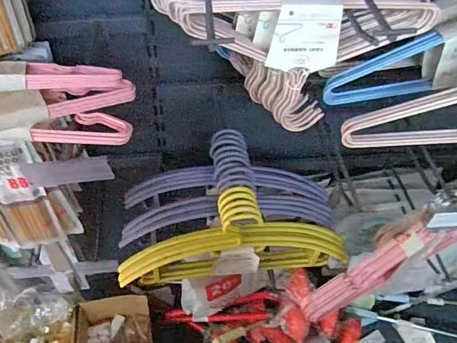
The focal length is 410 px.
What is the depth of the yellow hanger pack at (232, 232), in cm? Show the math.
Opposite edges: (117, 269), (343, 243)
Real size ~ 38.7 cm
Apparent size = sqrt((343 - 117)**2 + (269 - 243)**2) = 227 px
Distance from the camera = focal length * real size / apparent size = 410 * 38.7 / 227 = 69.9 cm
